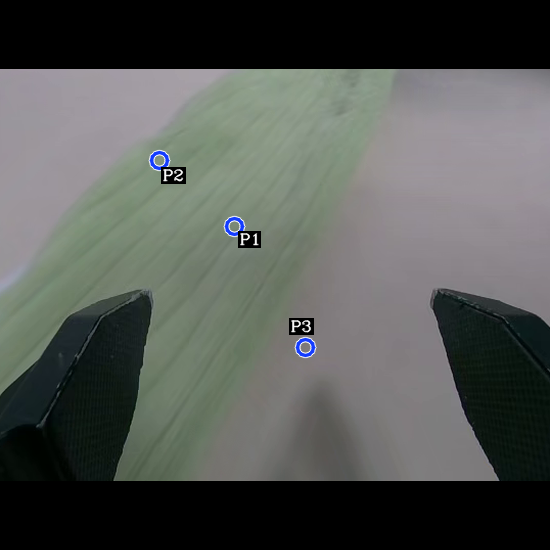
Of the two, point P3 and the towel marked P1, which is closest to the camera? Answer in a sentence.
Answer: Between point P3 and the towel marked P1, the one more in the foreground is point P3.
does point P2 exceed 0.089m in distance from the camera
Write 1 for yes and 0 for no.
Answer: 1
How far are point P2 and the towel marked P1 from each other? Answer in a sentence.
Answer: Measured point to point, point P2 and the towel marked P1 are 0.075m apart.
